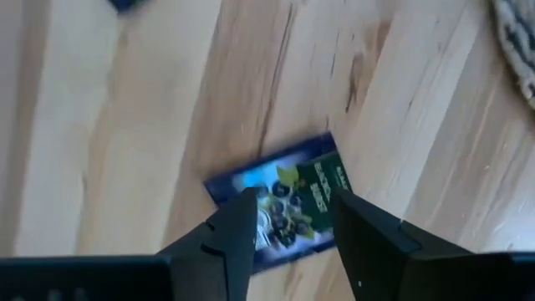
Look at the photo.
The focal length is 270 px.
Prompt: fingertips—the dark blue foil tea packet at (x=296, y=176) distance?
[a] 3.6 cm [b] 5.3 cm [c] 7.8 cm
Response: a

